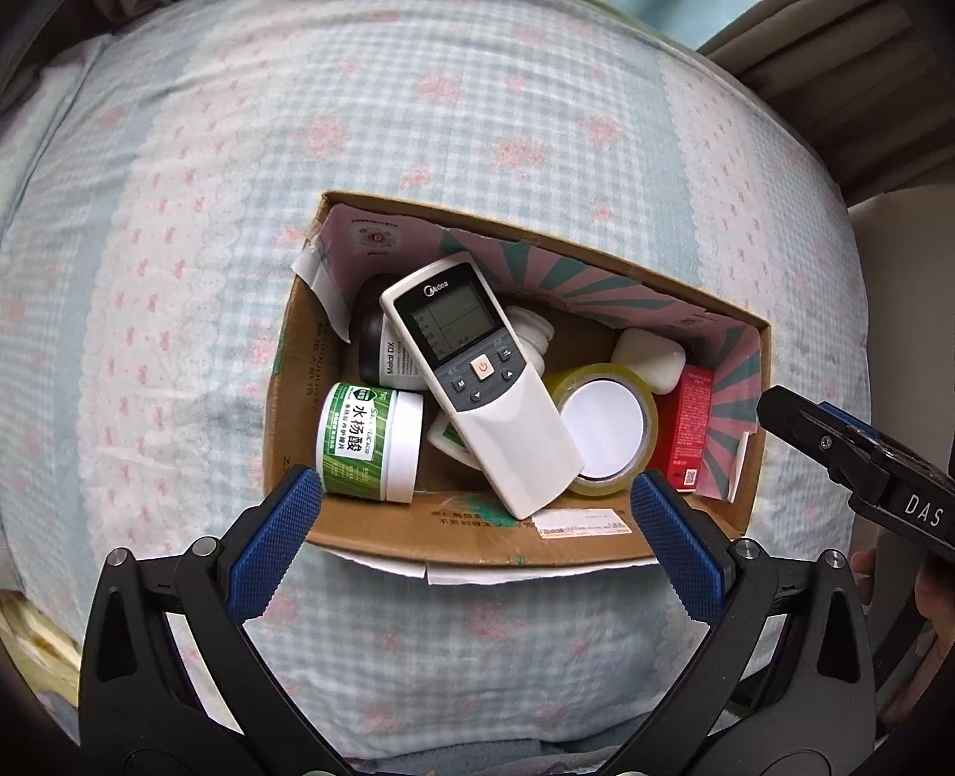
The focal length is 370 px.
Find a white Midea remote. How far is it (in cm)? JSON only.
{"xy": [477, 382], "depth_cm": 20.0}
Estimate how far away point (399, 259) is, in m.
0.218
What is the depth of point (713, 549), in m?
0.067
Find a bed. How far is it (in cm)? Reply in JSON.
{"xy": [477, 120], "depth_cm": 28.0}
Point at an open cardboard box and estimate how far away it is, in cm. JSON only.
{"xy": [477, 540], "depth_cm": 18.9}
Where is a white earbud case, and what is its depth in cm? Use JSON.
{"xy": [647, 357], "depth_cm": 25.9}
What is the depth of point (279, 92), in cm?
24.2
